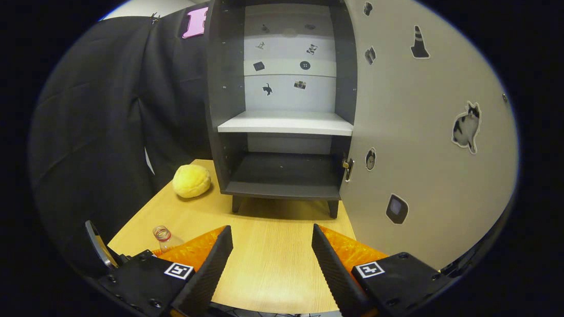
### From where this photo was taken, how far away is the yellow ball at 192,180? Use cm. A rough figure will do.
53 cm

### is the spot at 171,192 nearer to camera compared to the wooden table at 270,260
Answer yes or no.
no

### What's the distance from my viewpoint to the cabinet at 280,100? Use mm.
576 mm

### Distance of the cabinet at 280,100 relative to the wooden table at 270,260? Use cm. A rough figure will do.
58 cm

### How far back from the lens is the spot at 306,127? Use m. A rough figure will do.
0.36 m

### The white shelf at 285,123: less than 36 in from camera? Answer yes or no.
yes

